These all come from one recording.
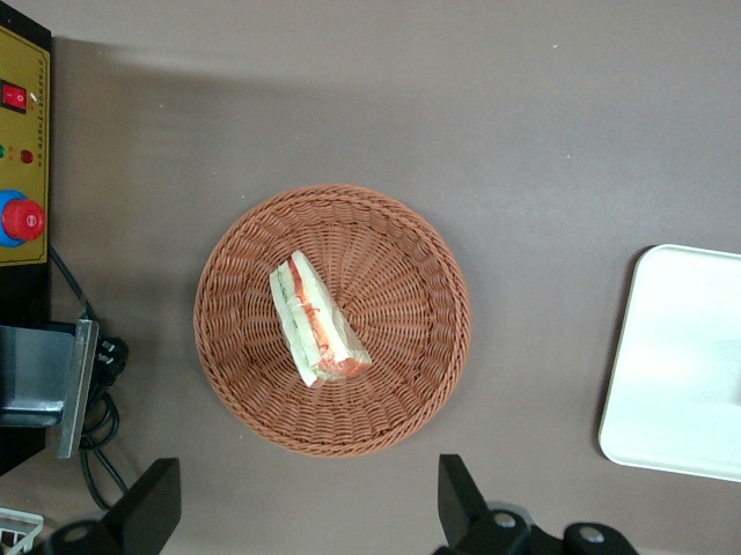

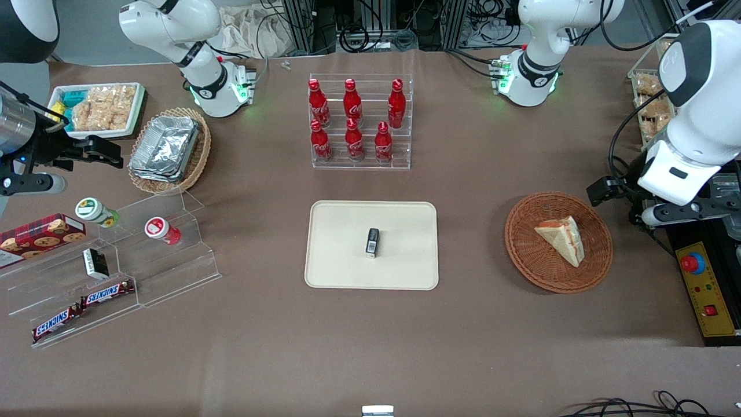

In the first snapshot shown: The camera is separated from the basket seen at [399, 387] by 517 mm.
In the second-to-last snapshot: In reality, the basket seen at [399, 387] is 289 mm wide.
